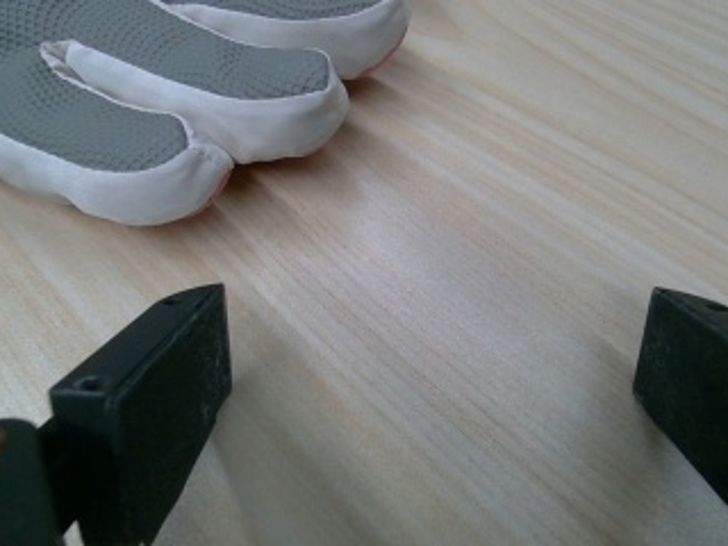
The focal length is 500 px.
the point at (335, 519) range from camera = 3.6in
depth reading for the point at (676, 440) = 3.0in
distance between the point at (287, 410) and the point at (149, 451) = 1.5in
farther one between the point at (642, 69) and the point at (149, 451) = the point at (642, 69)
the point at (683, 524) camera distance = 3.5in
